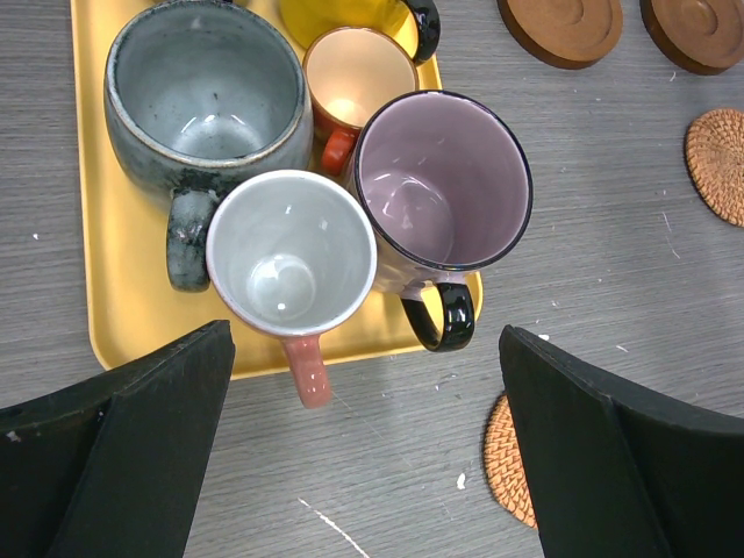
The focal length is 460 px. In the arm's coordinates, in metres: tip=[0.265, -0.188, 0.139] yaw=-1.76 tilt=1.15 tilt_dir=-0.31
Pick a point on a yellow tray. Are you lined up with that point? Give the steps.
Yellow tray: pixel (137, 314)
Going straight down, the gripper lands at: (308, 359)
Offset right in the picture: about -0.094 m
Offset up in the picture: about 0.021 m
Picture right, in the arm's axes = (cos(yaw), sin(yaw)) = (cos(-1.76), sin(-1.76)) = (-0.188, -0.982)
Picture up, in the arm's axes = (-sin(yaw), cos(yaw)) = (0.982, -0.188)
Move = offset right * picture right + offset up * picture up = -0.094 * (-0.188, -0.982) + 0.021 * (0.982, -0.188) = (0.038, 0.088) m
Goal = tip + move = (0.265, -0.188) + (0.038, 0.088) = (0.303, -0.100) m
Distance to move = sqrt(0.038^2 + 0.088^2) = 0.096 m
Lined up (within 0.02 m)? 0.096 >= 0.02, so no
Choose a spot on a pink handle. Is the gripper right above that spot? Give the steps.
Pink handle: pixel (303, 349)
Going straight down, the gripper lands at: (308, 359)
Offset right in the picture: about -0.013 m
Offset up in the picture: about -0.001 m
Picture right, in the arm's axes = (cos(yaw), sin(yaw)) = (cos(-1.76), sin(-1.76)) = (-0.188, -0.982)
Picture up, in the arm's axes = (-sin(yaw), cos(yaw)) = (0.982, -0.188)
Move = offset right * picture right + offset up * picture up = -0.013 * (-0.188, -0.982) + (-0.001) * (0.982, -0.188) = (0.001, 0.013) m
Goal = tip + move = (0.265, -0.188) + (0.001, 0.013) = (0.266, -0.175) m
Distance to move = sqrt(0.001^2 + 0.013^2) = 0.013 m
Lined up (within 0.02 m)? 0.013 < 0.02, so yes
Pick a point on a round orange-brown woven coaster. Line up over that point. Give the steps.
Round orange-brown woven coaster: pixel (714, 144)
Going straight down, the gripper lands at: (308, 359)
Offset right in the picture: about 0.330 m
Offset up in the picture: about 0.187 m
Picture right, in the arm's axes = (cos(yaw), sin(yaw)) = (cos(-1.76), sin(-1.76)) = (-0.188, -0.982)
Picture up, in the arm's axes = (-sin(yaw), cos(yaw)) = (0.982, -0.188)
Move = offset right * picture right + offset up * picture up = 0.330 * (-0.188, -0.982) + 0.187 * (0.982, -0.188) = (0.122, -0.359) m
Goal = tip + move = (0.265, -0.188) + (0.122, -0.359) = (0.387, -0.547) m
Distance to move = sqrt(0.122^2 + (-0.359)^2) = 0.379 m
Lined up before the move (within 0.02 m)? 0.379 >= 0.02, so no
